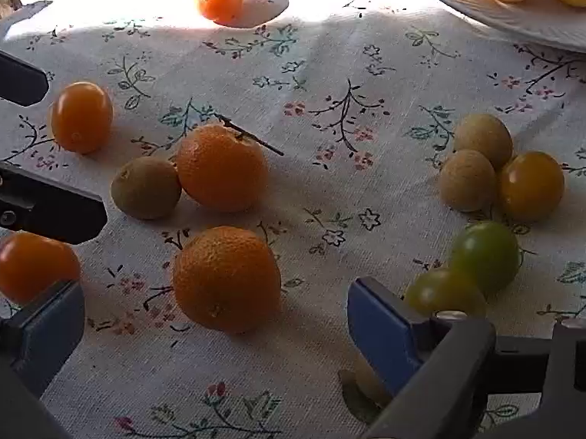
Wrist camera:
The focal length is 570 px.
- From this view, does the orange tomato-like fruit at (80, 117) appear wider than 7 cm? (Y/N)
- N
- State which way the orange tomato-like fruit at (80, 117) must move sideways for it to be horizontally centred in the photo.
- right
